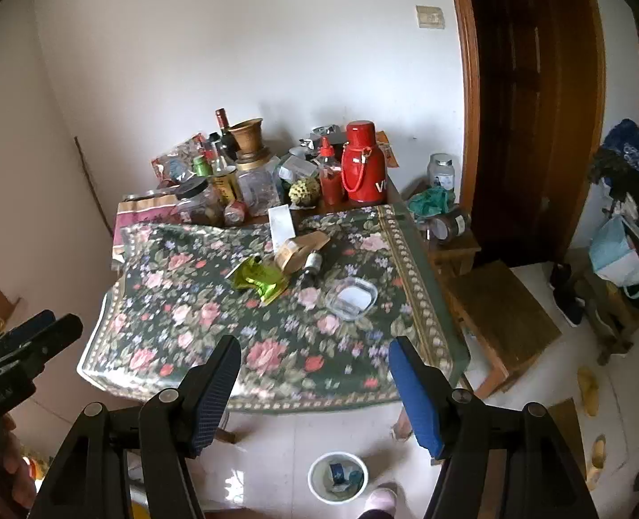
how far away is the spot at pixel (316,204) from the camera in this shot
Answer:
about 69.2 centimeters
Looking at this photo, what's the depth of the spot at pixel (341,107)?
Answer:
about 79.6 centimeters
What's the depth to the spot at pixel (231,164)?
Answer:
about 70.2 centimeters
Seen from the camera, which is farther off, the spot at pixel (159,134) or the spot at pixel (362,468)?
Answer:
the spot at pixel (159,134)
